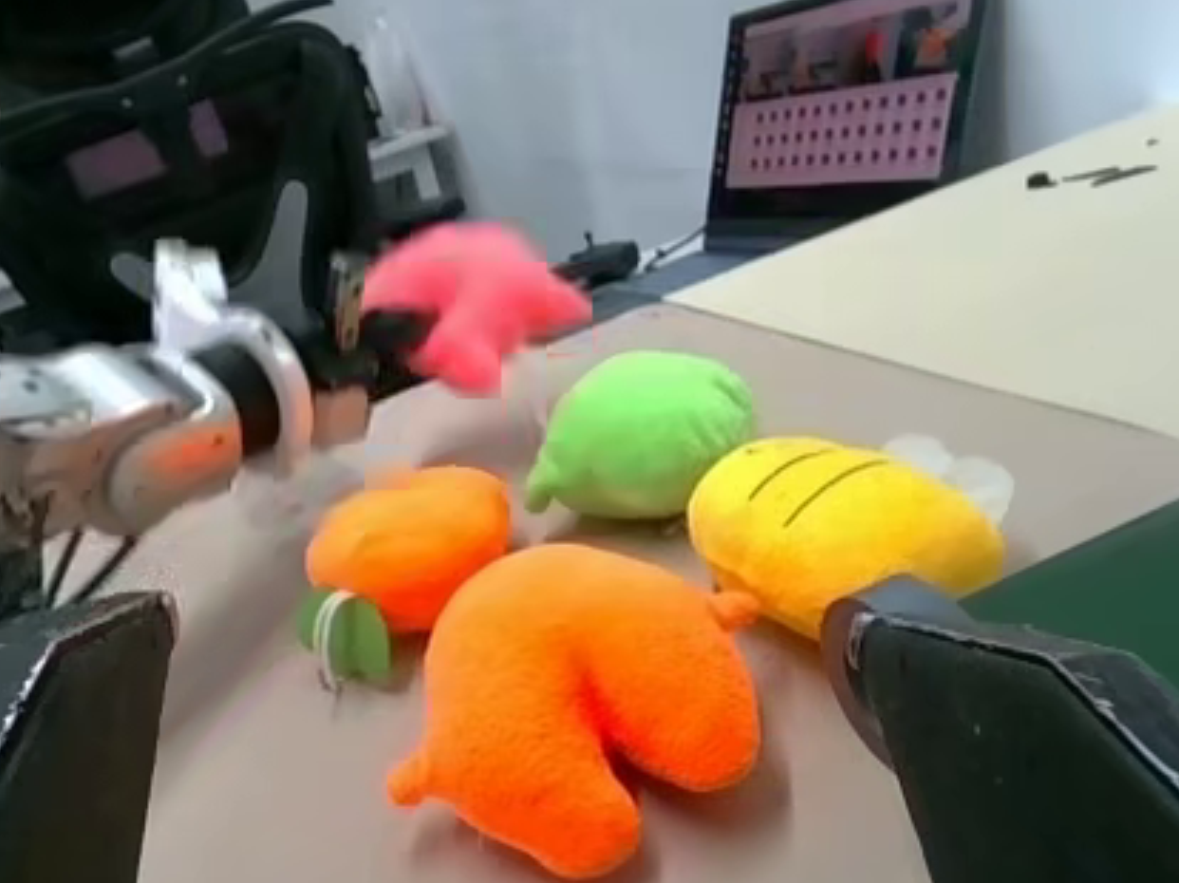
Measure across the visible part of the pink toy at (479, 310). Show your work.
Real span ≈ 7.0 cm
Opposite edges: (414, 237), (516, 351)
Span in pixels = √((516 - 414)² + (351 - 237)²) = 153 px
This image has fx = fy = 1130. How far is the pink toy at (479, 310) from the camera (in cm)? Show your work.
Depth = focal length × real span / span in pixels = 1130 × 7.0 / 153 = 51.7 cm
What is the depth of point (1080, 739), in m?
0.069
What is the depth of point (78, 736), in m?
0.074
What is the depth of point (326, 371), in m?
0.476
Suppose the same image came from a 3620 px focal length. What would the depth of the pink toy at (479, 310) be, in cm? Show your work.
Depth = focal length × real span / span in pixels = 3620 × 7.0 / 153 = 165.6 cm
